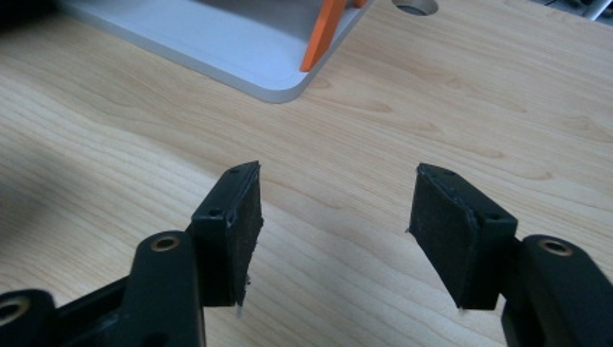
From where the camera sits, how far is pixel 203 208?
0.07 meters

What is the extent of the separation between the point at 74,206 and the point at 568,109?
359 mm

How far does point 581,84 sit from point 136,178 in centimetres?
36.4

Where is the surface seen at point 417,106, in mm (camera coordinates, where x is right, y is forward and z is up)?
(85, 239, 51)

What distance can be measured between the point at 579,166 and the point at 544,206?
5.3cm

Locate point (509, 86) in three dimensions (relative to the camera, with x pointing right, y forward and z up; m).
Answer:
(0.172, 0.264, 0.074)

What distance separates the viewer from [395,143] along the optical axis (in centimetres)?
21.7

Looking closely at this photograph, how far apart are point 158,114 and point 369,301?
0.17 meters

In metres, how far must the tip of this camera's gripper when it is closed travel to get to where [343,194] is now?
0.08

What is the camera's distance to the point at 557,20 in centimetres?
33.3

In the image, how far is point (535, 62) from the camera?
28.7cm

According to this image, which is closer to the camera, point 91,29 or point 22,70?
point 22,70

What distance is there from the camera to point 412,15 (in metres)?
0.31

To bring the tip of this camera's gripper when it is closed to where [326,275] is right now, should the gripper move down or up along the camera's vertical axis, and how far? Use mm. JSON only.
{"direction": "down", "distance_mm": 46}

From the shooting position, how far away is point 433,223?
0.298 ft

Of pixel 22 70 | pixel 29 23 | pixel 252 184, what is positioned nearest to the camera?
pixel 252 184

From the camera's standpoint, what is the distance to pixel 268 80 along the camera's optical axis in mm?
221

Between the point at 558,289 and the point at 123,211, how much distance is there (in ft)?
0.61

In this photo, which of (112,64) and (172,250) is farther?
(112,64)

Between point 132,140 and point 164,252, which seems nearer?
point 164,252

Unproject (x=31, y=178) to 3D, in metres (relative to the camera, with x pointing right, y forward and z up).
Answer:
(-0.155, 0.176, -0.003)

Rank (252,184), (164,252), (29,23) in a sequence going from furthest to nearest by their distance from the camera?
1. (29,23)
2. (252,184)
3. (164,252)

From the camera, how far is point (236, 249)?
2.90 inches

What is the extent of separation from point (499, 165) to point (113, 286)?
231 mm

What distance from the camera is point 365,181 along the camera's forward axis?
19.7 centimetres

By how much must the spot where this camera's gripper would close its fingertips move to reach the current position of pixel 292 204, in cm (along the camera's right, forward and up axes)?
(-1.7, 7.1, -1.2)

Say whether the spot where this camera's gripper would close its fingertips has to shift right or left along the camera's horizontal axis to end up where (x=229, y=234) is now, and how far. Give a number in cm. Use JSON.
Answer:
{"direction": "left", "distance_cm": 2.6}
